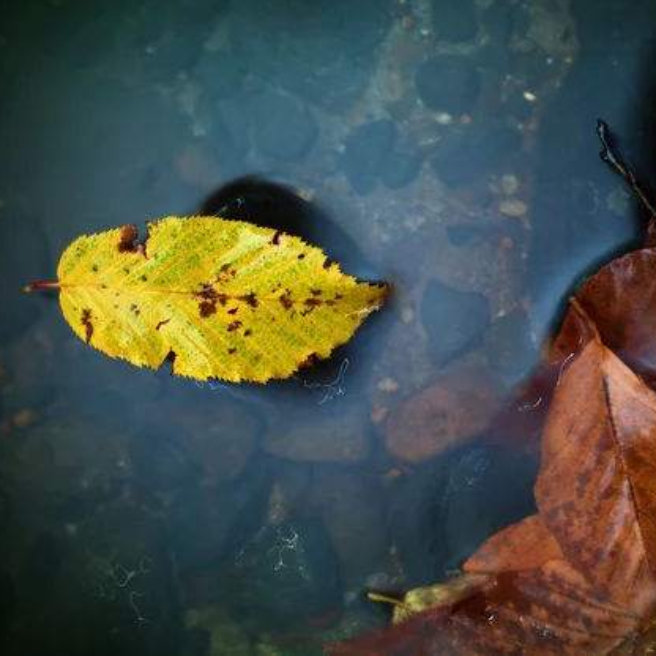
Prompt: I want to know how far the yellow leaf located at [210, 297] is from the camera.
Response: 25.2 cm from the camera.

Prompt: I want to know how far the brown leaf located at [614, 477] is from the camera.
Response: 24.8 cm from the camera.

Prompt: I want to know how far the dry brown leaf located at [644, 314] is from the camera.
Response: 25.4 cm from the camera.

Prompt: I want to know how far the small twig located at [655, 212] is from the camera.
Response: 26.0 cm from the camera.

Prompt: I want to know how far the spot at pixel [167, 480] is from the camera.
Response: 26.6 cm from the camera.

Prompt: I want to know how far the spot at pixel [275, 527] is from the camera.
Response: 26.6 cm from the camera.

